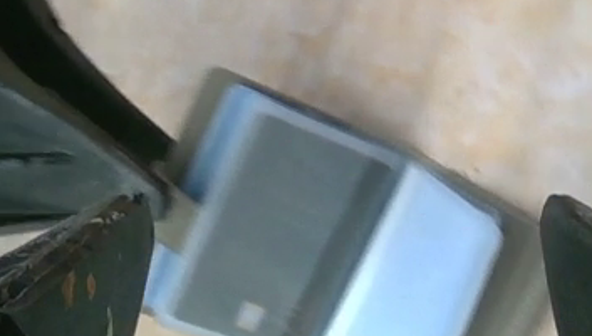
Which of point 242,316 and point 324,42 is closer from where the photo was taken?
point 242,316

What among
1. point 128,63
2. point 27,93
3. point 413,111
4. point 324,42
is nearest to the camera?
point 27,93

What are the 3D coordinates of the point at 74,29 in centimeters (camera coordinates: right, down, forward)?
(-13.9, -8.8, 46.5)

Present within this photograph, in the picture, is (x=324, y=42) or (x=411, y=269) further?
(x=324, y=42)

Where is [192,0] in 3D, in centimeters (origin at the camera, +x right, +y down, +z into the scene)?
(-5.5, -9.0, 39.0)

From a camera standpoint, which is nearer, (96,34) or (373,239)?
(373,239)

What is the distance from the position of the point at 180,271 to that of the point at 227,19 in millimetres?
152

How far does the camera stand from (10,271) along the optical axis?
10.4 cm

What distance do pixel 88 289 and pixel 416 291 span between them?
164 mm

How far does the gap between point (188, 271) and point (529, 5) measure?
0.156 meters

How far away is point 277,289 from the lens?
27.9 cm

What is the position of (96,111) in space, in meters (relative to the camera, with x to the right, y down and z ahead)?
(-0.073, -0.021, 0.275)

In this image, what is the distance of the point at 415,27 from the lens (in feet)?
0.952

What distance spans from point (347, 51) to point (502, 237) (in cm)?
11.1

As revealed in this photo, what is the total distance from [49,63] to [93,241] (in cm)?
17.1

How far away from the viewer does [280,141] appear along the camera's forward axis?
257 mm

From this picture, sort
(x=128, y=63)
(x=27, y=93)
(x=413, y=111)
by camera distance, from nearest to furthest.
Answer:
(x=27, y=93) < (x=413, y=111) < (x=128, y=63)

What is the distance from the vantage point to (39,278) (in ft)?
0.337

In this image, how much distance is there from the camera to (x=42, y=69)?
27.4 centimetres

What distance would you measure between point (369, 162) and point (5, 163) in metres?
0.126

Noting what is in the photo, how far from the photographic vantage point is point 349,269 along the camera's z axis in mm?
283

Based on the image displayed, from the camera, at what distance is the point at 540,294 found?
0.241 metres

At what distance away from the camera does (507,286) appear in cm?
24.9
